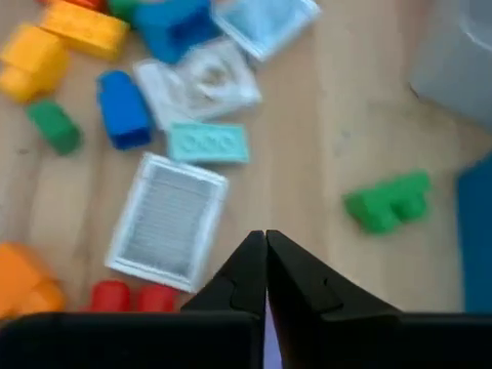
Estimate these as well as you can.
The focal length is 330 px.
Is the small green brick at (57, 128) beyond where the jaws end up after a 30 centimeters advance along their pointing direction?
no
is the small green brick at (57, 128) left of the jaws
yes
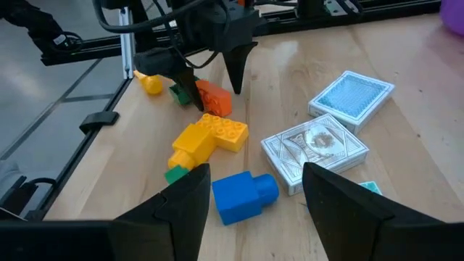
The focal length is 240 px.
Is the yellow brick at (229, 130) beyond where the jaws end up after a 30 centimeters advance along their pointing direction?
no
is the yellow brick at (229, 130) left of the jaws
yes
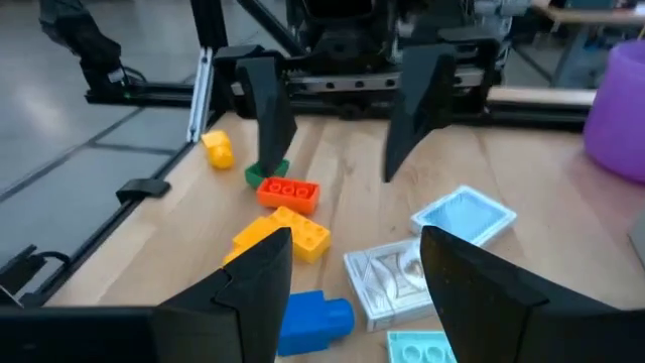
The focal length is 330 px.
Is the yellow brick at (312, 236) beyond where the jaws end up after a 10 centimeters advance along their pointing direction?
yes
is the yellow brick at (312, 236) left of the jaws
yes
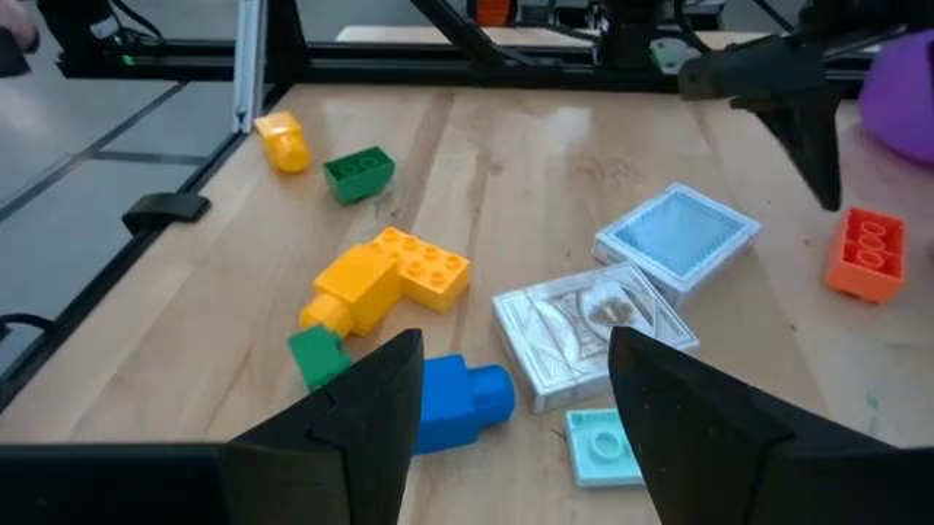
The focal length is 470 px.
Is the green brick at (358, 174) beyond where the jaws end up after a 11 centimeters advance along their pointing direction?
yes
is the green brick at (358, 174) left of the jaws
yes
